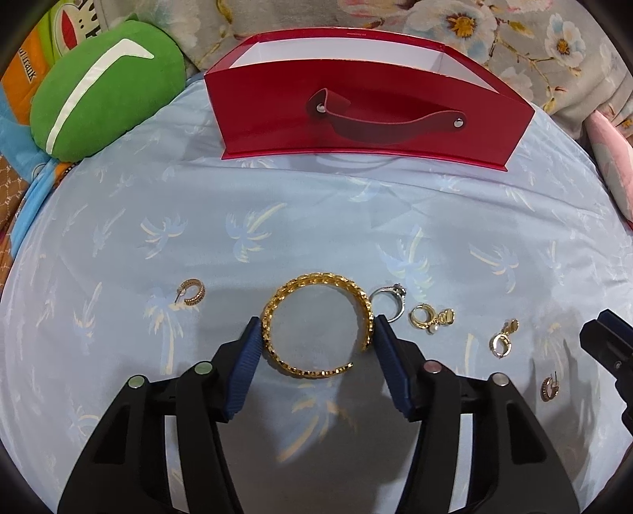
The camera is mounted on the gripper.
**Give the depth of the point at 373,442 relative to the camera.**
91 mm

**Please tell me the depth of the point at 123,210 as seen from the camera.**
183 mm

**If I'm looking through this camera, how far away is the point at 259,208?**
173 mm

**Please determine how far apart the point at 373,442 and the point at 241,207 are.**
174 mm

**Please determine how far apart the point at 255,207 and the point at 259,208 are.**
3 mm

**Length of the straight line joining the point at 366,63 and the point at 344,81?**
24 mm

